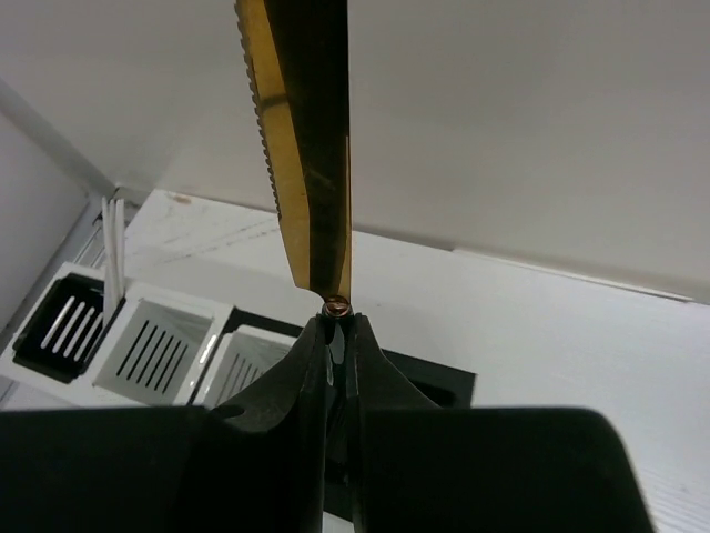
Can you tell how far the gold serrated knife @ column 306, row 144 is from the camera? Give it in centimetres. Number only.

10.1

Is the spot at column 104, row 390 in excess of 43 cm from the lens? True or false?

False.

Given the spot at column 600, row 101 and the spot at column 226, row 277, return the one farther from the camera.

spot at column 226, row 277

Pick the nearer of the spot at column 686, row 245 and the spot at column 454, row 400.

spot at column 454, row 400

